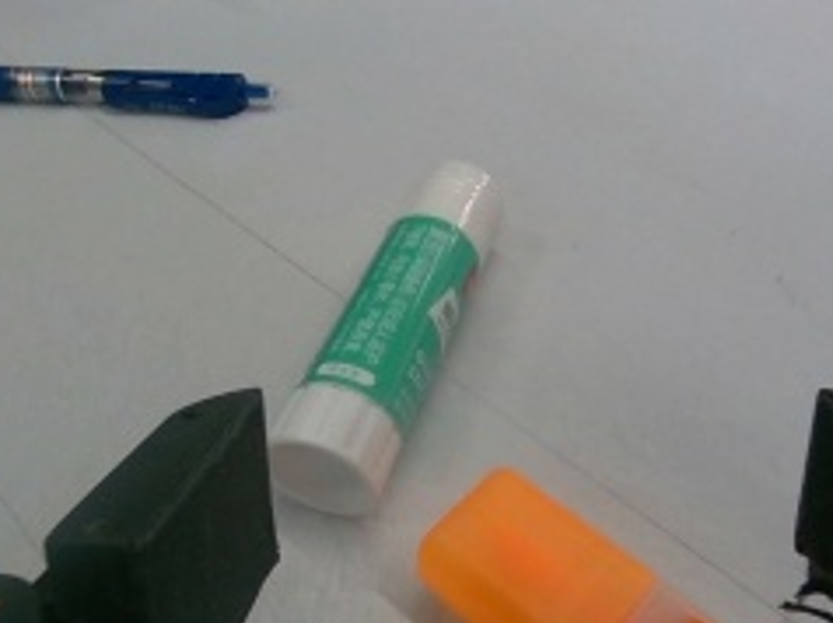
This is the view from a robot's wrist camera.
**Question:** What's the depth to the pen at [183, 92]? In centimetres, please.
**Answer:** 26.3cm

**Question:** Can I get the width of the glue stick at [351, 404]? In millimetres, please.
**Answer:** 23mm

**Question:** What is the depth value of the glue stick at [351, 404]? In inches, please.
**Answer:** 5.9in

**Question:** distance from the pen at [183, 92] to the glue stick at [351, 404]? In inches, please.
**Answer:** 6.8in

